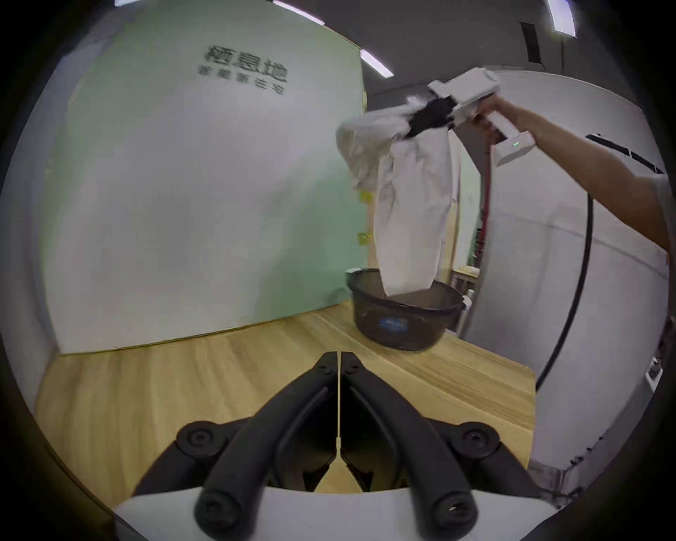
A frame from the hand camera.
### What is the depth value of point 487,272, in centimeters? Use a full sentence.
From where the picture was taken, point 487,272 is about 69.7 centimeters away.

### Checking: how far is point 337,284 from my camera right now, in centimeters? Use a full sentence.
In camera coordinates, point 337,284 has a depth of 71.7 centimeters.

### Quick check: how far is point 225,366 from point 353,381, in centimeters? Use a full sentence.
Measured in 3D, the distance from point 225,366 to point 353,381 is 38.4 centimeters.

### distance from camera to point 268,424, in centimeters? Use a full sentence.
Point 268,424 lies at roughly 4.9 centimeters from the camera.

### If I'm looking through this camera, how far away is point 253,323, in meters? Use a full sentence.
The camera is separated from point 253,323 by 0.532 meters.

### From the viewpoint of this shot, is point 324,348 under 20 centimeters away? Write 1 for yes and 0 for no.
0

